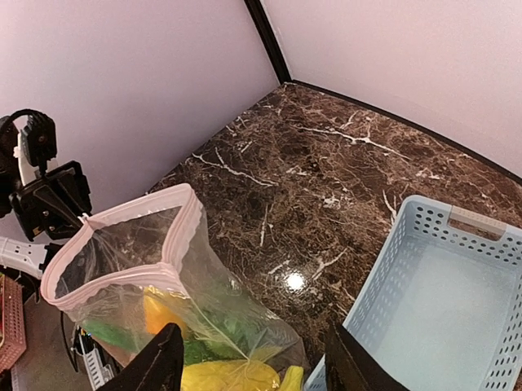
[INFO] the zipper @ column 175, row 236 separation from fingertips: 6.4 cm
